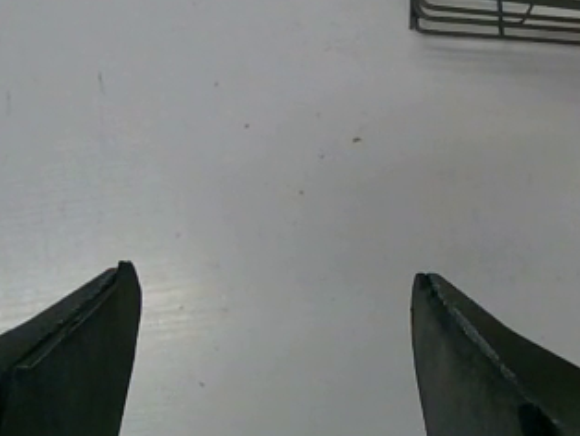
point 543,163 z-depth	514 millimeters
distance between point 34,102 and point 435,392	443 millimeters
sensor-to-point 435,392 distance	126 millimeters
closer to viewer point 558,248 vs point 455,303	Point 455,303
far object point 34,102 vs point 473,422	Point 34,102
